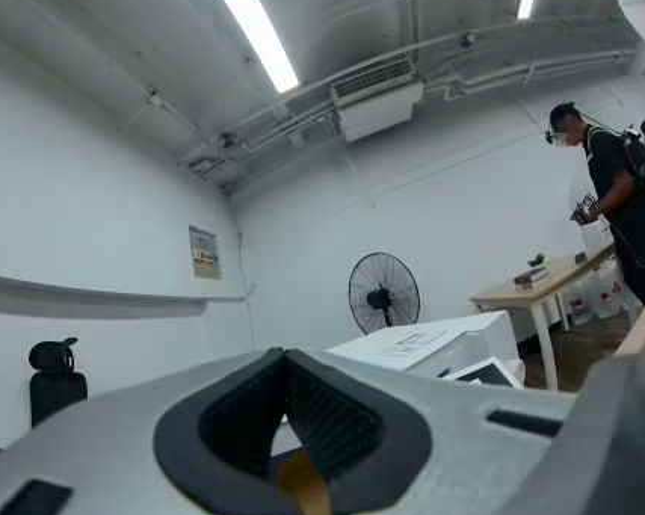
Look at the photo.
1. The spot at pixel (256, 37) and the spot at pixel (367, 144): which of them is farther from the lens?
the spot at pixel (367, 144)
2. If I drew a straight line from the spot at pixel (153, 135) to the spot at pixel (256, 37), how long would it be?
150 cm
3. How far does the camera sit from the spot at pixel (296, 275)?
279 cm
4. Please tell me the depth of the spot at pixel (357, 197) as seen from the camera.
278 cm
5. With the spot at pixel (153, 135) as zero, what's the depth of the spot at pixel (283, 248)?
113 cm
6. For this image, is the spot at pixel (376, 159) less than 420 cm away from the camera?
yes
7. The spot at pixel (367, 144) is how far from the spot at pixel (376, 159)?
27 cm
